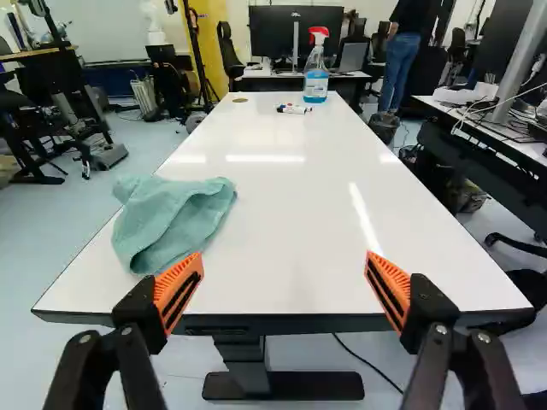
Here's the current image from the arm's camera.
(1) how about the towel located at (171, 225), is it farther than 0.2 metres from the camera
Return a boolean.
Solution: True
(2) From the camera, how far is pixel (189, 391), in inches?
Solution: Pixel (189, 391) lies at roughly 29.8 inches from the camera.
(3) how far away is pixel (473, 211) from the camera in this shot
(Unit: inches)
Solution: The camera is separated from pixel (473, 211) by 60.3 inches.
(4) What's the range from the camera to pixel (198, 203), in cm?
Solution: From the viewpoint of this photo, pixel (198, 203) is 32.9 centimetres away.
